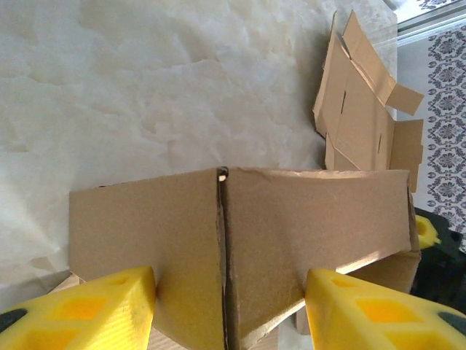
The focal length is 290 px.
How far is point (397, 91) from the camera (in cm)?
52.8
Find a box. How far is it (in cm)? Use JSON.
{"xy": [230, 240], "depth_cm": 7.6}
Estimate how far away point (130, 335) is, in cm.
7.3
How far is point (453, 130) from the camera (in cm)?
57.5
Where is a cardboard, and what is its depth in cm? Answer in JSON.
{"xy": [365, 138], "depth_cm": 47.5}
